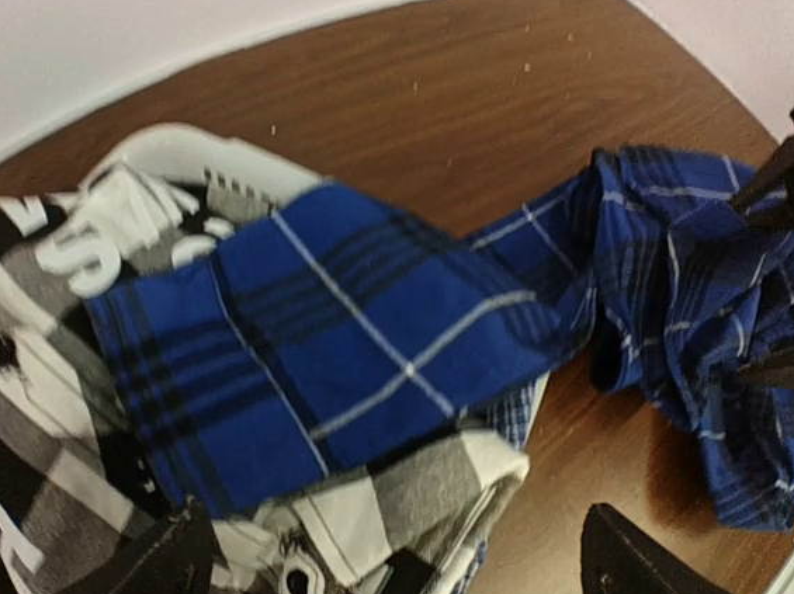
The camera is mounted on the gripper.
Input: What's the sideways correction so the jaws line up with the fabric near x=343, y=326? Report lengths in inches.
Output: Left: 0.8 in
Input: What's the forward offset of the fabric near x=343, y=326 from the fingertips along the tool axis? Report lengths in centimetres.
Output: 10.4 cm
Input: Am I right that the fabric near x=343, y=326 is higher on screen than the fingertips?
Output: Yes
